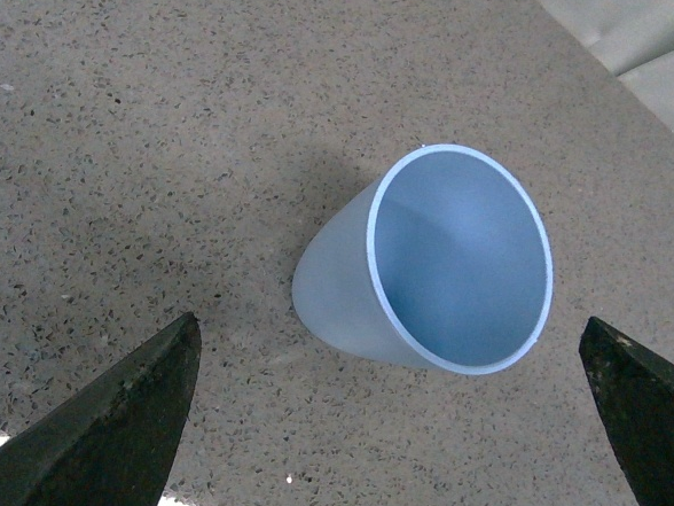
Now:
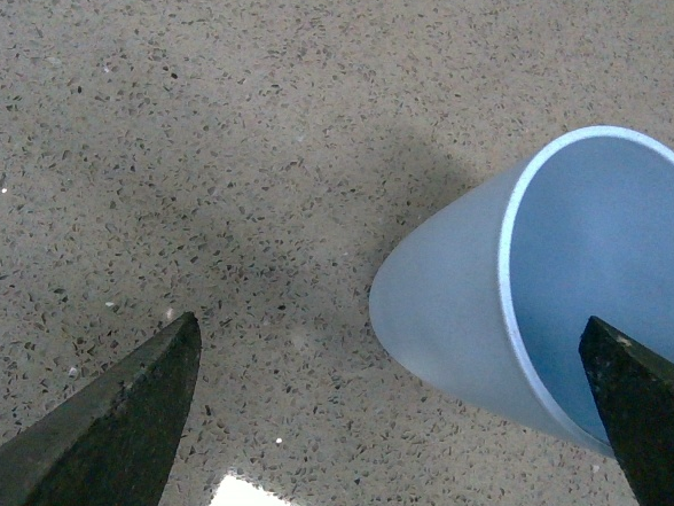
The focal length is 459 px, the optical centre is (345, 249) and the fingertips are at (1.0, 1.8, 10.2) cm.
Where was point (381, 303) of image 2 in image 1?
[301, 290]
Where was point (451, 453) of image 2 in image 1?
[365, 413]
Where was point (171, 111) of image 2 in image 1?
[116, 131]
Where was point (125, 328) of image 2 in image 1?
[80, 317]
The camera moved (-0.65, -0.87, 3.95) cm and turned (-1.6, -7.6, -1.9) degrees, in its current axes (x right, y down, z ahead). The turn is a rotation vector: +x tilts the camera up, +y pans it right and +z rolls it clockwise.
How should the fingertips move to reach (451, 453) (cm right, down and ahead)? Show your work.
In image 1: (365, 413)
Lens distortion: small
With the camera's turn undone = (365, 413) rotated by (1.6, 7.6, 1.9) degrees = (421, 402)
Parallax in y = 402 − 453 = -51 px
Pixels from centre = 402 − 249 = 153 px
Depth = (focal length × move down − pixels from centre × move ahead) / parallax = (459 × (-0.87) − 153 × 3.95) / (-51) = (-399.33 − 604.35) / (-51) = -1003.68 / (-51) = 19.7 cm
Right of the camera = (x − centre x) × depth / focal length = (451 − 345) × 19.7 / 459 = 4.5 cm
Down from the camera = (y − centre y) × depth / focal length = (453 − 249) × 19.7 / 459 = 8.8 cm
Offset = (right, down, depth) − fingertips = (4.5, 8.8, 19.7) − (1.0, 1.8, 10.2) = (3.5, 7.0, 9.5) cm
If I closed now, would that point be between the fingertips? no
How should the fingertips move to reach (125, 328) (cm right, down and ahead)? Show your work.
In image 1: (80, 317)
Lens distortion: small
With the camera's turn undone = (80, 317) rotated by (1.6, 7.6, 1.9) degrees = (155, 293)
Parallax in y = 293 − 328 = -35 px
Pixels from centre = 293 − 249 = 44 px
Depth = (focal length × move down − pixels from centre × move ahead) / parallax = (459 × (-0.87) − 44 × 3.95) / (-35) = (-399.33 − 173.8) / (-35) = -573.13 / (-35) = 16.4 cm
Right of the camera = (x − centre x) × depth / focal length = (125 − 345) × 16.4 / 459 = -7.9 cm
Down from the camera = (y − centre y) × depth / focal length = (328 − 249) × 16.4 / 459 = 2.8 cm
Offset = (right, down, depth) − fingertips = (-7.9, 2.8, 16.4) − (1.0, 1.8, 10.2) = (-8.9, 1.0, 6.2) cm
If I closed now, would that point be between the fingertips? no
